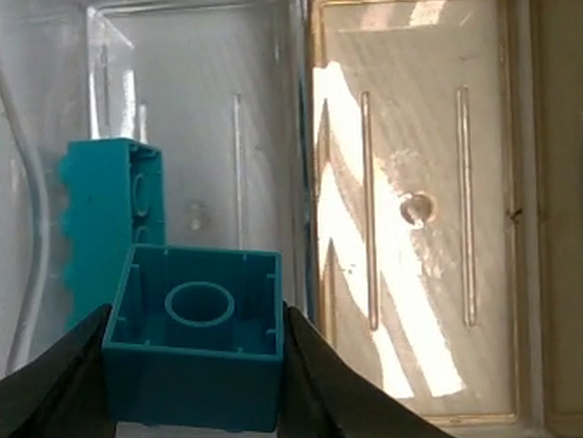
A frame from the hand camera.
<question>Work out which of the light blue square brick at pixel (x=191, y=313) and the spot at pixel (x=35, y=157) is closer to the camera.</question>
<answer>The light blue square brick at pixel (x=191, y=313)</answer>
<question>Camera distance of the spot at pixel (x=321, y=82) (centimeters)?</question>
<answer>22.9 cm</answer>
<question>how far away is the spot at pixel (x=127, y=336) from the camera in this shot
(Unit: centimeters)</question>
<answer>13.2 cm</answer>
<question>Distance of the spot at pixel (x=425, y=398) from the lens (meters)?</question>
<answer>0.229 m</answer>
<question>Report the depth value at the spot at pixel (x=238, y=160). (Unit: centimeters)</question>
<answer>22.9 cm</answer>
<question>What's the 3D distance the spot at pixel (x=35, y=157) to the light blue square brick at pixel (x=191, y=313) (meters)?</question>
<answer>0.075 m</answer>
